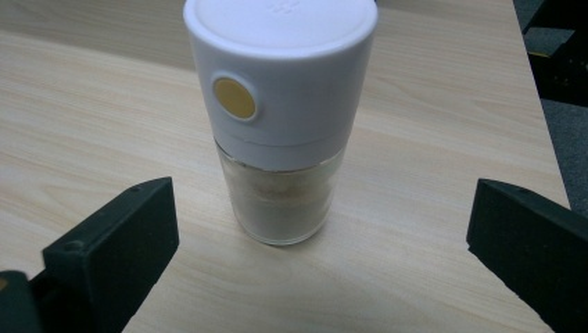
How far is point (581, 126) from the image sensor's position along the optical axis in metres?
1.239

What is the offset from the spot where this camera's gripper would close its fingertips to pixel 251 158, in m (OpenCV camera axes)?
(-0.027, -0.010, 0.021)

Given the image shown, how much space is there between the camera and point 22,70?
1.071 feet

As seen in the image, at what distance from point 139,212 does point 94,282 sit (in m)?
0.018

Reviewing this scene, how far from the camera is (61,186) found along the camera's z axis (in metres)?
0.242

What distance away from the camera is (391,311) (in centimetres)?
19.3

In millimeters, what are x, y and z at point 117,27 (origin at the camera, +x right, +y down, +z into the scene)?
(-222, -175, 377)

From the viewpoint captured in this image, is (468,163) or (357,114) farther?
(357,114)

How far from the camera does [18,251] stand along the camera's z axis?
21.0cm

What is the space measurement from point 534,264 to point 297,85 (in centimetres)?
8.1

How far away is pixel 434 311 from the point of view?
0.194 meters

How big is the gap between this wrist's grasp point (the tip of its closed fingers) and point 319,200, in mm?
63

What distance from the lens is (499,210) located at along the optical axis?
81 mm

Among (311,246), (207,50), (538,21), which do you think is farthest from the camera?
(538,21)

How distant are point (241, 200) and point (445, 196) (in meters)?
0.171

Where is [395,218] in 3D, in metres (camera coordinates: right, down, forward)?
(0.079, 0.041, 0.234)

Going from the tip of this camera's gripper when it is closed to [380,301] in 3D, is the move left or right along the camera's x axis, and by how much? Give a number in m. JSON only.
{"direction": "right", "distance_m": 0.048}

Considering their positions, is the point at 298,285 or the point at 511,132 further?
the point at 511,132

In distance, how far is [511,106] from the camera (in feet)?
1.038

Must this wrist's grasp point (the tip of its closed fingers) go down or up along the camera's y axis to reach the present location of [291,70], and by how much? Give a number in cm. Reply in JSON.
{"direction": "up", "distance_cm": 3.7}

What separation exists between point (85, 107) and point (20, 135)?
0.188 feet

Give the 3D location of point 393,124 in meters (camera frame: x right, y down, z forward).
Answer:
(0.097, -0.041, 0.295)

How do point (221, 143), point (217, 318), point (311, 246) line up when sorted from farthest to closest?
point (311, 246) → point (217, 318) → point (221, 143)

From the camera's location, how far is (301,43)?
97mm

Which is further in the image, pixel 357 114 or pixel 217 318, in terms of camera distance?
pixel 357 114

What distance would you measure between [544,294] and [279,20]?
0.110 metres
